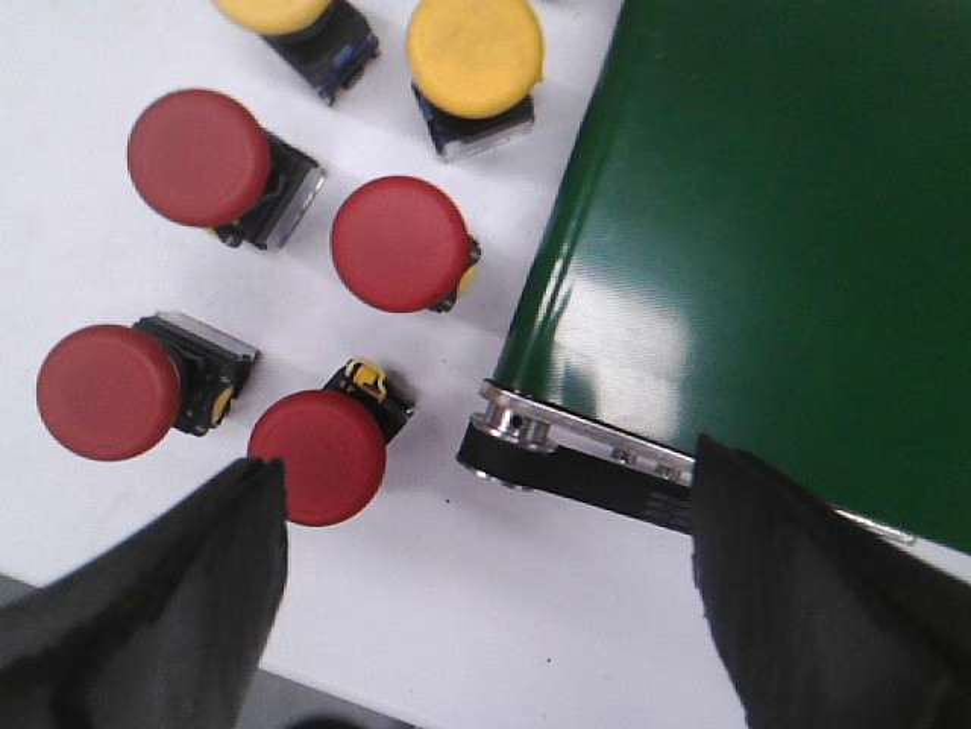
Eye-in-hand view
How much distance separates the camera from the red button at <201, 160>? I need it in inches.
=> Close to 7.9in.
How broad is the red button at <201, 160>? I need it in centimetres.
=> My estimate is 3.7cm.
